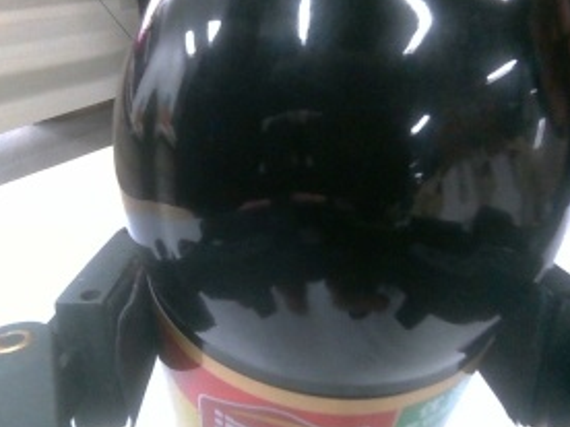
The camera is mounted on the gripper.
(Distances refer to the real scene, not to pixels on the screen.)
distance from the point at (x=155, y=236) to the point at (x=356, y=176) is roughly 28 millimeters
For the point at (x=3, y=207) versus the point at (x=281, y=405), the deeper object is the point at (x=3, y=207).
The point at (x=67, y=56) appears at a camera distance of 1395 millimeters.
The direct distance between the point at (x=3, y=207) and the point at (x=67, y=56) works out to 1266 millimeters.
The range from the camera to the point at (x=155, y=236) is 60 millimeters.
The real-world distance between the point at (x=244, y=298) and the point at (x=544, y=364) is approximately 52 millimeters.
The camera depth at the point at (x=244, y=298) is 57 millimeters.
